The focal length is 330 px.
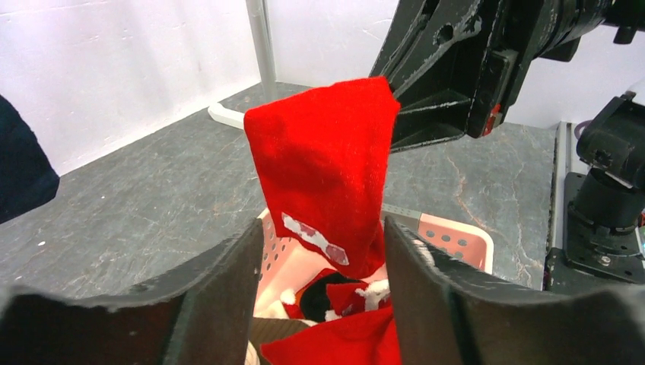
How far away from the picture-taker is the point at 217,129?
2.193 ft

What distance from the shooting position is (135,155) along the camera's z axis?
59.4 centimetres

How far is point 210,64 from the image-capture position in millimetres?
783

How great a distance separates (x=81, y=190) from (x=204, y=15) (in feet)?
1.516

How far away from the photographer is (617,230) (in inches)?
14.88

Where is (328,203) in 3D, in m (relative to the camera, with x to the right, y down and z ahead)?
(0.001, 0.010, 0.162)

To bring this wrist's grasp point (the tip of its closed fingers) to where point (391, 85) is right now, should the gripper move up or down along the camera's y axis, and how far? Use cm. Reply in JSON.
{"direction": "up", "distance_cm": 6.8}

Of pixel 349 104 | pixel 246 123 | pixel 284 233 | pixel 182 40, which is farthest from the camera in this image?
pixel 182 40

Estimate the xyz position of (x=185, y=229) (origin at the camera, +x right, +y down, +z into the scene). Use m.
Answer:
(-0.188, 0.060, 0.432)

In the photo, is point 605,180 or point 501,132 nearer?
point 605,180

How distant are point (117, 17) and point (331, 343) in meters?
0.665

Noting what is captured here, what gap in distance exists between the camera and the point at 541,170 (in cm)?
51.2

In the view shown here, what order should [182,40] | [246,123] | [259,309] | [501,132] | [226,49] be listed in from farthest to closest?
[226,49] → [182,40] → [501,132] → [259,309] → [246,123]

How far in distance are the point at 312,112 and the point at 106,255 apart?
1.234ft

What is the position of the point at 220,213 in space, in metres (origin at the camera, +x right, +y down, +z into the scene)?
(-0.148, 0.041, 0.455)

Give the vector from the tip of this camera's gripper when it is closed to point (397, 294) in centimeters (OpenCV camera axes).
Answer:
(2.5, 1.9, -3.8)

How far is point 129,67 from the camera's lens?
62.8 centimetres

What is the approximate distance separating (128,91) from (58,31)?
13.8 centimetres

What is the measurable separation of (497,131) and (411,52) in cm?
54.3

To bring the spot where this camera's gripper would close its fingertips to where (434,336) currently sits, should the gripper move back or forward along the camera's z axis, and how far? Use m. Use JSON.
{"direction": "back", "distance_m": 0.075}

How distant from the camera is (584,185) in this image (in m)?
0.399

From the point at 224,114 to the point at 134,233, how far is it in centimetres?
33.4

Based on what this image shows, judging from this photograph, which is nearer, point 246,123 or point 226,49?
point 246,123

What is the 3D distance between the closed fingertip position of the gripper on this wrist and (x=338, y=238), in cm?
2.0

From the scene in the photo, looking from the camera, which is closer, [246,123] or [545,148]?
[246,123]

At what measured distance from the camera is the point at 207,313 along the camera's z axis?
7.3 cm

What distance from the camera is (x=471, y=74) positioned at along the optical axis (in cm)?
17.6
